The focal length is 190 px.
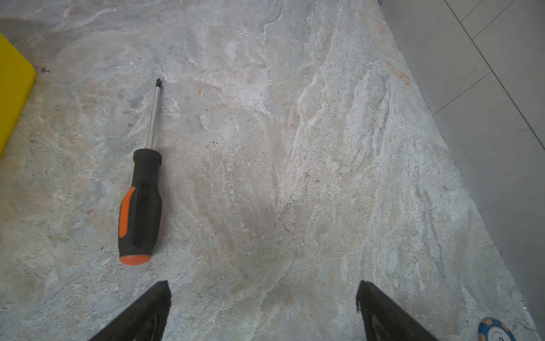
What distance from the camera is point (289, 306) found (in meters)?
0.170

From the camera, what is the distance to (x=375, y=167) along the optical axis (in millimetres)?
234

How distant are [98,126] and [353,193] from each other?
28.6 cm

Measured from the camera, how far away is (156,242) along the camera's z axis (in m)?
0.161

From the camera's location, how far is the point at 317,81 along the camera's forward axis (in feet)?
0.898

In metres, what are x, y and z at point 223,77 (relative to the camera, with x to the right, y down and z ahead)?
(-0.056, -0.124, 0.252)

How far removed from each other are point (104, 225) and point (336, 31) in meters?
0.408

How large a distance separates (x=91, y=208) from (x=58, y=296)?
6.6 centimetres

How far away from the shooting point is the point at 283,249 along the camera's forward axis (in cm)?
18.5

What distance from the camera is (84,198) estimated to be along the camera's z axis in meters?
0.177

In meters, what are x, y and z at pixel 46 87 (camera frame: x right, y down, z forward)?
(-0.241, -0.094, 0.210)

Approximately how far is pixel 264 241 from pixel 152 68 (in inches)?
9.50

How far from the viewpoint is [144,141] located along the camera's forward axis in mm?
204

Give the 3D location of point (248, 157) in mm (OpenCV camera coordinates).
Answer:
(-20, -21, 214)

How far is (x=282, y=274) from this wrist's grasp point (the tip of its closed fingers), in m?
0.092

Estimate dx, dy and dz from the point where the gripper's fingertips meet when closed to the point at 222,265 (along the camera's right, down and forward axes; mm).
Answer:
(-38, 24, 79)

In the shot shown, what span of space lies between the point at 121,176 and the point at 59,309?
10.7cm

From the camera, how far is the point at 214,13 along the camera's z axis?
0.972 feet

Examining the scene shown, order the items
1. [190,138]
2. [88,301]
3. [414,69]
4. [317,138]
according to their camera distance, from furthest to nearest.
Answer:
1. [414,69]
2. [317,138]
3. [190,138]
4. [88,301]

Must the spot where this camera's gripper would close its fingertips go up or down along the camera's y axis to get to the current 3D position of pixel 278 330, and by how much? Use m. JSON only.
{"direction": "down", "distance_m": 0.071}

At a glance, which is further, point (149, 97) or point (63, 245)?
point (149, 97)

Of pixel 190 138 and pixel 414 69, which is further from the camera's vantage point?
pixel 414 69

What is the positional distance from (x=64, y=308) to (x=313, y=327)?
0.664ft

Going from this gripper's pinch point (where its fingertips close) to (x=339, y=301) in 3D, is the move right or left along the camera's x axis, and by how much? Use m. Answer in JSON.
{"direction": "right", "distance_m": 0.069}

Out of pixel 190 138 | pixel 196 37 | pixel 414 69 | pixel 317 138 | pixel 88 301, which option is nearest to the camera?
pixel 88 301

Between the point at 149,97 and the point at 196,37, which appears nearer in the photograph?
the point at 149,97

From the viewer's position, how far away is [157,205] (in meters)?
0.166
